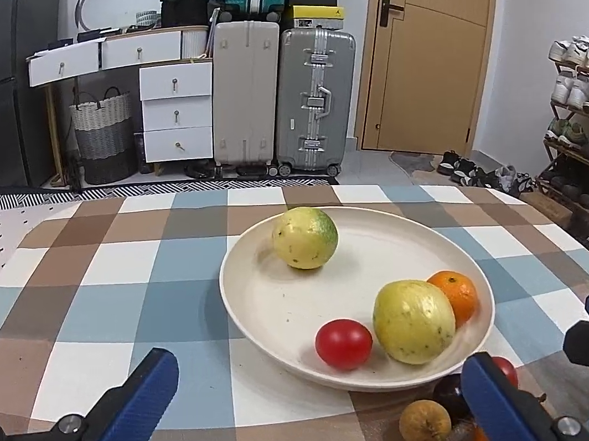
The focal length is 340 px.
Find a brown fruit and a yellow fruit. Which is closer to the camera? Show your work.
Brown fruit: at (425, 424), depth ≈ 17.8 cm
Yellow fruit: at (413, 316), depth ≈ 21.9 cm
Depths: 17.8 < 21.9
Closer to the camera: brown fruit
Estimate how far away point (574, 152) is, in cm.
155.8
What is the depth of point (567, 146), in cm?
161.4
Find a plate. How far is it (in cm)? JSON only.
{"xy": [278, 304], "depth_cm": 29.1}
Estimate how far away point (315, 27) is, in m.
1.587
